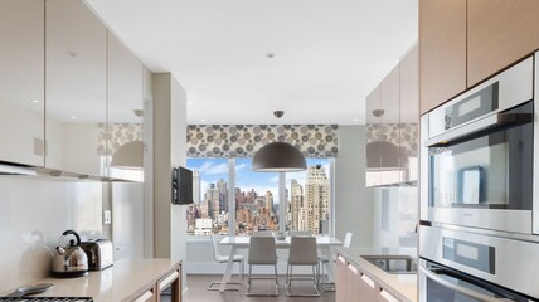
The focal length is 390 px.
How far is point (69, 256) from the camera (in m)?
2.281
